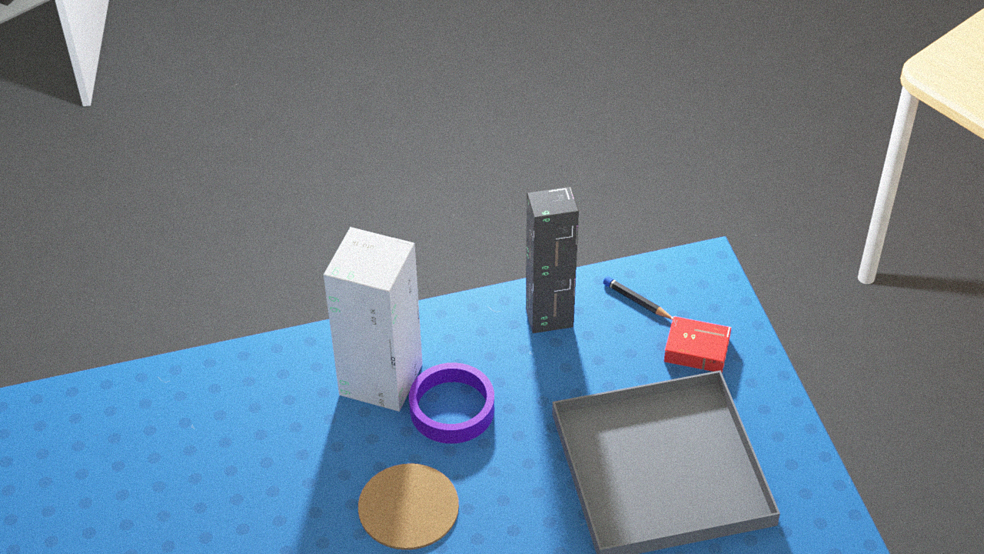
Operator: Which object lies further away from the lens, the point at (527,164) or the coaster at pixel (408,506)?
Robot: the point at (527,164)
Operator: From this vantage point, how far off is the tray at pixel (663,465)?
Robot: 5.5 feet
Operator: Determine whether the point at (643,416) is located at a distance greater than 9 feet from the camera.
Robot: no
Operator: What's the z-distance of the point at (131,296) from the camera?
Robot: 9.0 feet
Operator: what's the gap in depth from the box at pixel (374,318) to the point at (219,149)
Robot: 4.4 feet
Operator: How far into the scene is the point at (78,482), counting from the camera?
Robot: 5.5 feet
